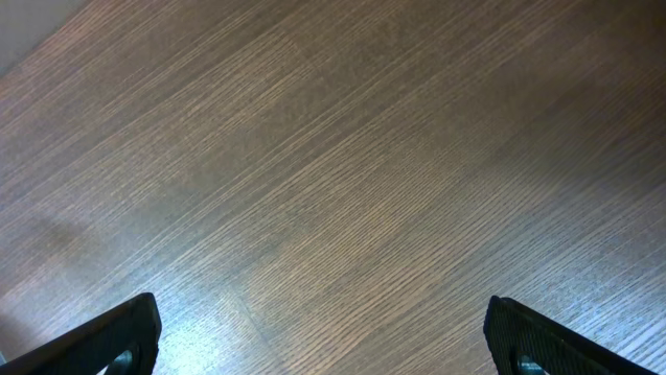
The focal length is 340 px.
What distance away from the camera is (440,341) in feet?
0.863

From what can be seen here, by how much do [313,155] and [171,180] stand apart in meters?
0.123

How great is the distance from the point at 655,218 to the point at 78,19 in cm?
51.4

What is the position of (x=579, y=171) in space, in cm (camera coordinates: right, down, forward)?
(19.5, -1.2, 26.7)

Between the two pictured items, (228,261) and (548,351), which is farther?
(228,261)

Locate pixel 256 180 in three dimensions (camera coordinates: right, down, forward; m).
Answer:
(-0.064, -0.006, 0.283)

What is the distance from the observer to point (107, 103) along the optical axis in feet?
0.974

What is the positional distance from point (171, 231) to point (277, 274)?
9.7cm

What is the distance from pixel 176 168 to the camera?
0.288 metres

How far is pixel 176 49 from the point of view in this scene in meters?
0.297

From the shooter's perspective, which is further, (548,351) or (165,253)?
(165,253)

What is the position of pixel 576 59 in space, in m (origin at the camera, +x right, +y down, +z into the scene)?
(0.198, -0.105, 0.275)

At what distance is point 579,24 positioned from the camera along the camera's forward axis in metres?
0.277

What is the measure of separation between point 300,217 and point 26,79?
28.2 cm

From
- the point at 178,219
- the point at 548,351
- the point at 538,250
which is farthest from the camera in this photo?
the point at 178,219

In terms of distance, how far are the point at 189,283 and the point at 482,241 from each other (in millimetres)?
240

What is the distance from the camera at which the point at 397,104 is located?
0.920 ft

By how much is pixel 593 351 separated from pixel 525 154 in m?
0.240

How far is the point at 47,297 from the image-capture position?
28.6cm

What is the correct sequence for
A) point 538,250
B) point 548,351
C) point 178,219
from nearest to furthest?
point 548,351 → point 538,250 → point 178,219

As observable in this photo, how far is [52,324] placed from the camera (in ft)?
0.933

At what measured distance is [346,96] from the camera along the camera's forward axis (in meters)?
0.284

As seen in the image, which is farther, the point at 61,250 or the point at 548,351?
the point at 61,250
